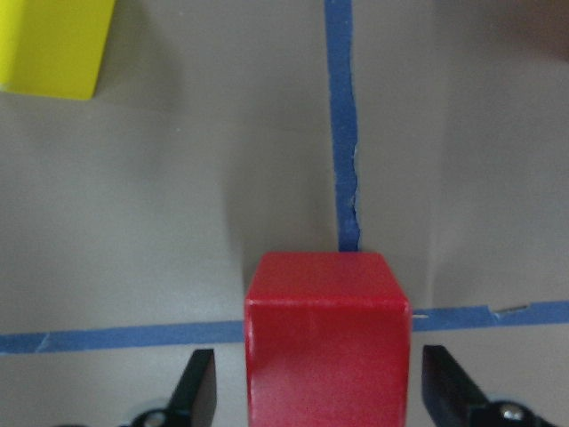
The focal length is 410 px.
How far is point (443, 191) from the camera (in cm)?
16.0
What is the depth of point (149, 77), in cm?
15.7
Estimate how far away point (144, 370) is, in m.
0.184
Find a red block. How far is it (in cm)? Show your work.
Position in the image: (329, 315)
Opposite edges: (245, 339), (409, 339)
Size in pixels = 409 - 245 = 164 px
Real size ≈ 4.8 cm
Depth = focal length × real size / size in pixels = 410 × 4.8 / 164 = 12.0 cm
